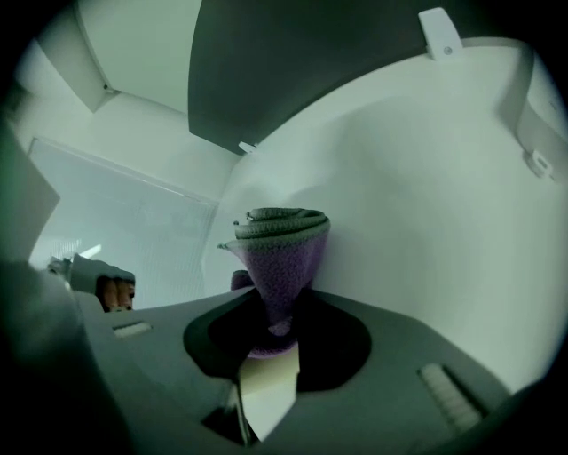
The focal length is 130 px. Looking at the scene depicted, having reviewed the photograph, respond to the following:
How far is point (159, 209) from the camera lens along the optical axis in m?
0.601

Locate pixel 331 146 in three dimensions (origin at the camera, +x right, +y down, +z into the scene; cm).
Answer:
(6.2, -10.2, 15.3)

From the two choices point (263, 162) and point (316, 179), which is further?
point (263, 162)

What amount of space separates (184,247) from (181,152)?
1.829ft

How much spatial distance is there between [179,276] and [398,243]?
3.415ft

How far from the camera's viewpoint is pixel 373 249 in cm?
8.9

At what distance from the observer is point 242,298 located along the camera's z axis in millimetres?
74

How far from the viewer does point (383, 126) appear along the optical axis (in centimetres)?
9.8

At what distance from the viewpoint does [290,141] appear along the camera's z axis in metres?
0.243

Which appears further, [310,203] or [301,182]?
[301,182]

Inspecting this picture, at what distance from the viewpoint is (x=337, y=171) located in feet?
0.443

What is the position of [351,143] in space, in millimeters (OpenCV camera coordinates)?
(77, -92, 128)

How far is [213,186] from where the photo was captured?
714 millimetres

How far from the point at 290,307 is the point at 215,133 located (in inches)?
21.91

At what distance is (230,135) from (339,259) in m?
0.505

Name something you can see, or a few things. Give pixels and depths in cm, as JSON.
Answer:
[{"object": "cloth", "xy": [282, 249], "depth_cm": 7.5}]

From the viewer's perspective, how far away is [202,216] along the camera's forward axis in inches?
29.38

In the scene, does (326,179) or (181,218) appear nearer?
(326,179)
